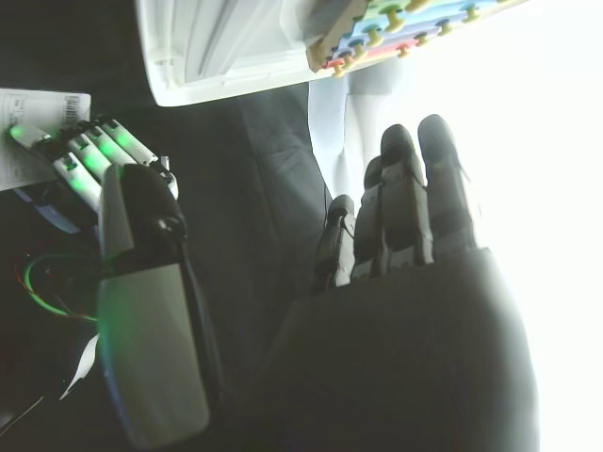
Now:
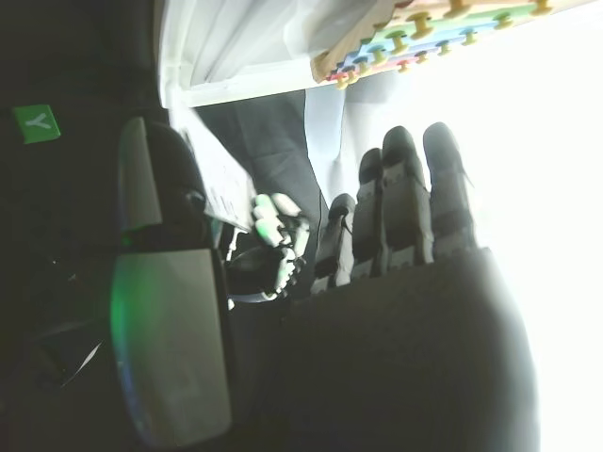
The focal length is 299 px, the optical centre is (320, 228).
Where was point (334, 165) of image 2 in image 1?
[338, 160]
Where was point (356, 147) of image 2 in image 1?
[361, 142]
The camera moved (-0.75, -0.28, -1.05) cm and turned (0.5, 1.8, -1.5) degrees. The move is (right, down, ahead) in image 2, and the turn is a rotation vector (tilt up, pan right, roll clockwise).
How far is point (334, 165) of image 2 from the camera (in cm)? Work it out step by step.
Match in image 1: (338, 160)
Lens distortion: small
Without the rotation = (338, 160) rotated by (-0.5, -1.8, 1.5) degrees = (330, 163)
Parallax in x = 330 − 334 = -4 px, too small to triangulate
Depth ≈ 73.6 cm
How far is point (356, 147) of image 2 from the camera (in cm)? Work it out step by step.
Match in image 1: (361, 142)
Lens distortion: small
Without the rotation = (361, 142) rotated by (-0.5, -1.8, 1.5) degrees = (354, 146)
Parallax in x = 354 − 356 = -2 px, too small to triangulate
Depth ≈ 70.1 cm
